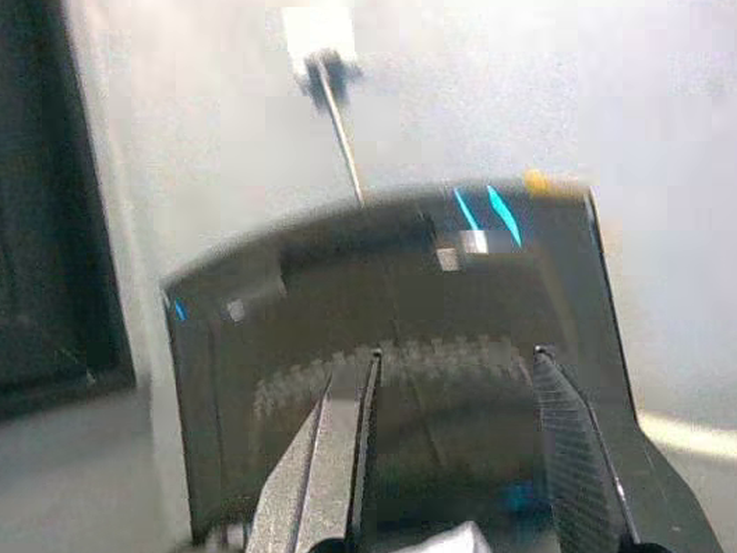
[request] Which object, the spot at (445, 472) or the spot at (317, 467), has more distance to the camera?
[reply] The spot at (445, 472).
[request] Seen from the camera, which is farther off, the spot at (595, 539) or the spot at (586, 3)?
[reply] The spot at (586, 3).
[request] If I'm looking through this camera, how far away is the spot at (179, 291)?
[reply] ~0.631 meters.
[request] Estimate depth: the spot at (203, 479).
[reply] ~0.607 meters.
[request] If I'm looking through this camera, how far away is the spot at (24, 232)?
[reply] ~0.739 meters.
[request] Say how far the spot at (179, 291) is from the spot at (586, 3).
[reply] ~0.575 meters.
